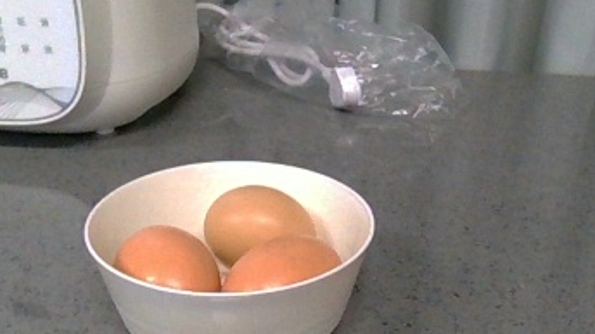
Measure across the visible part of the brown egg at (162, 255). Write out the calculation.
Real size ≈ 3.9 cm
Edge pixels: (121, 247), (216, 266)
Size in pixels = √((216 - 121)² + (266 - 247)²) = 97 px
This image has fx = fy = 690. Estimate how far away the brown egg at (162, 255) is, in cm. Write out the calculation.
Distance from the camera = focal length · real size / size in pixels = 690 · 3.9 / 97 = 27.7 cm
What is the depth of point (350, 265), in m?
0.26
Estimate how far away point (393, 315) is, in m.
0.31
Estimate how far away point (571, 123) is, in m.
0.55
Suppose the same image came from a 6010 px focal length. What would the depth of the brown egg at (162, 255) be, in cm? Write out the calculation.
Distance from the camera = focal length · real size / size in pixels = 6010 · 3.9 / 97 = 241.6 cm
